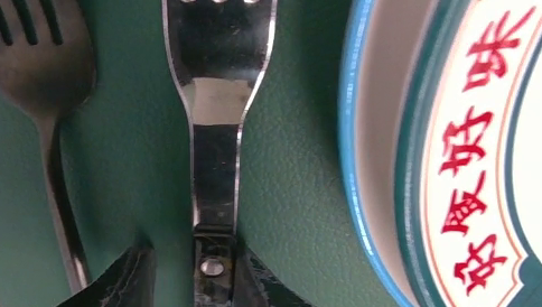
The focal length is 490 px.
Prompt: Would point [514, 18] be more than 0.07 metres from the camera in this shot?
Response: Yes.

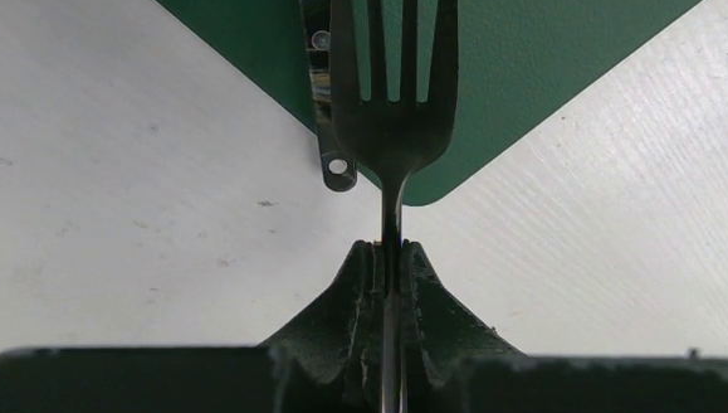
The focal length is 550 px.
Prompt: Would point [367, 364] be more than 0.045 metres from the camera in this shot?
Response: Yes.

